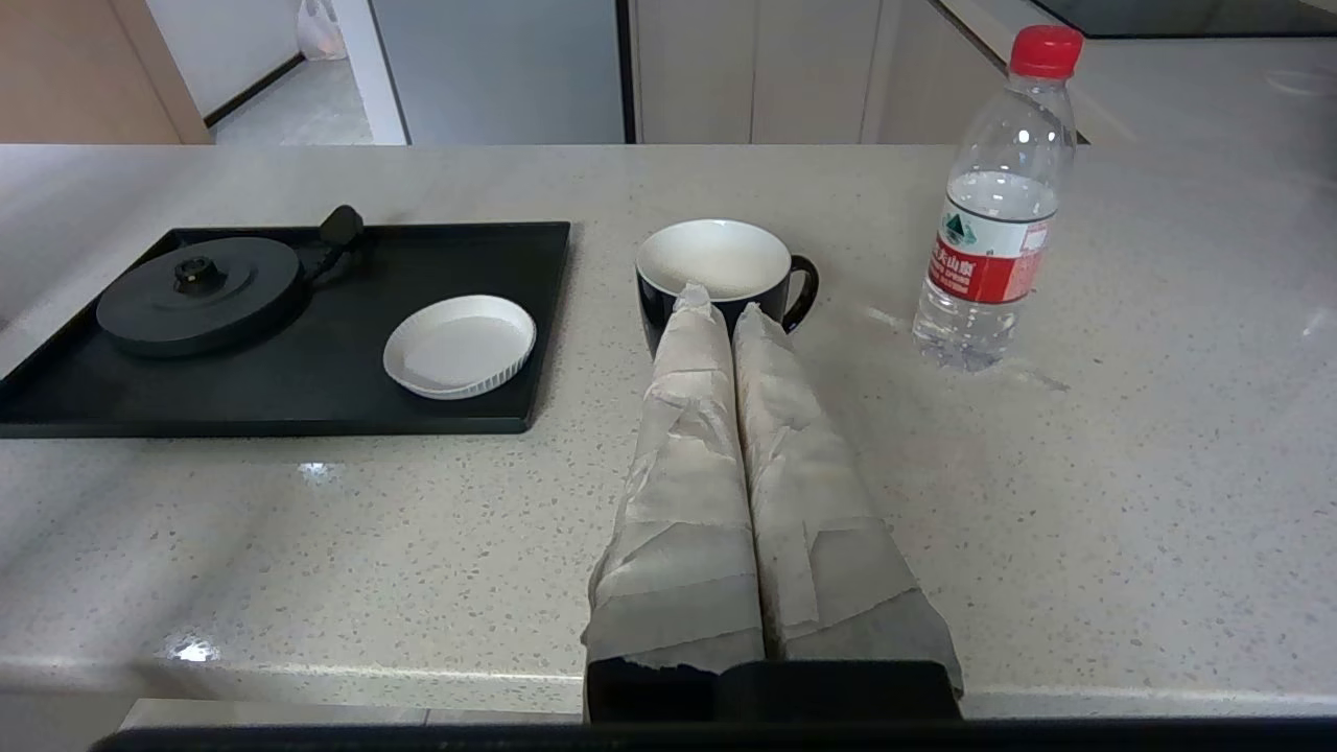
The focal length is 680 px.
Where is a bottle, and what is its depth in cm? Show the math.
Pixel: (1014, 158)
Endpoints: (949, 177), (1054, 211)
Apparent span = sqrt((1054 - 949)^2 + (211 - 177)^2) = 110 px
Actual span: about 5.7 cm
Depth = focal length * actual span / apparent span = 680 * 5.7 / 110 = 35.2 cm
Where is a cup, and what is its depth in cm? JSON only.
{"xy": [722, 254], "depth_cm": 42.4}
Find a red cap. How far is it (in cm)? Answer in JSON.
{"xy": [1047, 48], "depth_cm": 32.6}
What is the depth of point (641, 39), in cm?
171.8
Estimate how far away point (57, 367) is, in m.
0.46
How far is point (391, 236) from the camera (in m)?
0.58
